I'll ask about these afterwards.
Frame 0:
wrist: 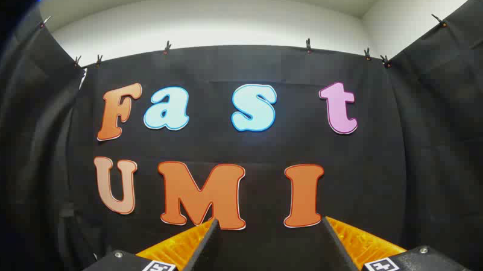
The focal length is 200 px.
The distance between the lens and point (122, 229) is 0.737 m.
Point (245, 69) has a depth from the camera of 0.960 m.
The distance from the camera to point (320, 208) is 0.696 m.
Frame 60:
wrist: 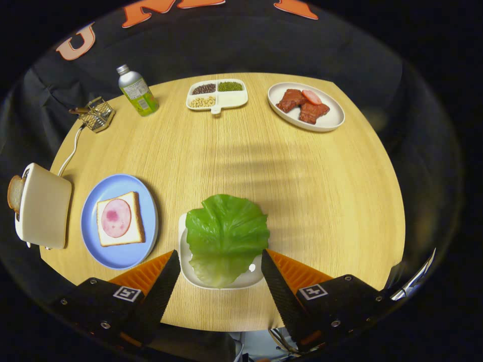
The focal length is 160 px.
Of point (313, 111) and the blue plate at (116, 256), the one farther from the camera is point (313, 111).
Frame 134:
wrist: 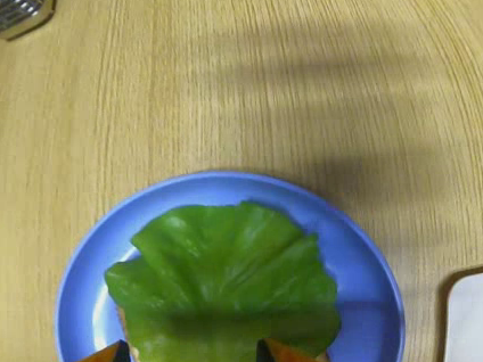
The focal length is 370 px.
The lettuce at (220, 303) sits 0.190 m from the camera.
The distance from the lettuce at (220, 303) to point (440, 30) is 0.268 m.
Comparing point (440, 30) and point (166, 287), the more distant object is point (440, 30).
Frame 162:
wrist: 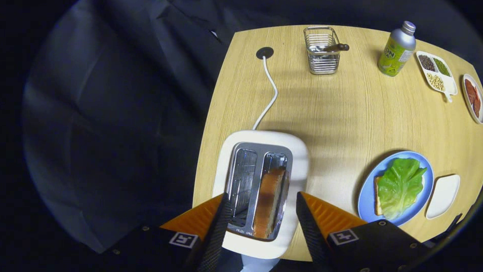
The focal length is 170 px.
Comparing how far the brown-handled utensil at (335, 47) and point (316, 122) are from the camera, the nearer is the brown-handled utensil at (335, 47).
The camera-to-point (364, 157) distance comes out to 0.282 m.
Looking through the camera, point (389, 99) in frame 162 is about 0.269 m away.
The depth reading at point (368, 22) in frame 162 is 0.291 m.
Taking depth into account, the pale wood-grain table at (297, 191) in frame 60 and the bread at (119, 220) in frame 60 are 0.326 m apart.
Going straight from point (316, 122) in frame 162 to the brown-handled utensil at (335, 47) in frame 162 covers 0.195 m.
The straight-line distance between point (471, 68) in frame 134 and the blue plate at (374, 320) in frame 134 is 0.208 m.
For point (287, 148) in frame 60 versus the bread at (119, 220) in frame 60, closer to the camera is the bread at (119, 220) in frame 60.
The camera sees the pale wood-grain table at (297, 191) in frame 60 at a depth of 0.279 m.
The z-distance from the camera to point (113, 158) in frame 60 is 0.324 m.
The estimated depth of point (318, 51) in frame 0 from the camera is 1.014 m.
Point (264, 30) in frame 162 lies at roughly 0.478 m from the camera.
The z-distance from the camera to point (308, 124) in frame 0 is 0.823 m.
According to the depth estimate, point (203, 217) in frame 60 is 0.223 m from the camera.
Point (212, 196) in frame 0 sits 0.735 m from the camera.
